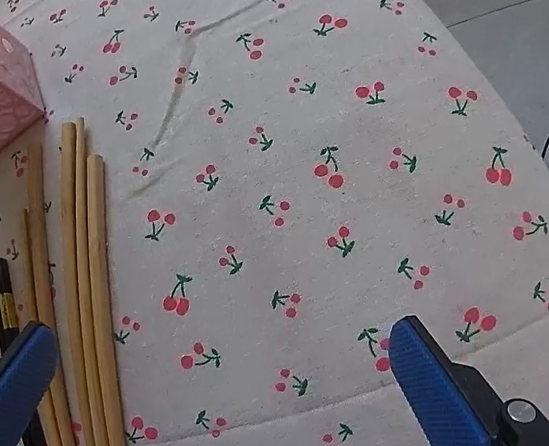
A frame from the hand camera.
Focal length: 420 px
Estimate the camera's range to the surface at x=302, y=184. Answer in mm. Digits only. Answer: 183
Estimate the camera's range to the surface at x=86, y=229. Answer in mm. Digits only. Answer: 194
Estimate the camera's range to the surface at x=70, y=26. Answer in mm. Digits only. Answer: 235
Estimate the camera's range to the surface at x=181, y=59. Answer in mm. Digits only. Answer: 209
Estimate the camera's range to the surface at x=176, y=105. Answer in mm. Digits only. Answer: 203
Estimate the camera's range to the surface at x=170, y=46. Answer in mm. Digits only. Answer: 213
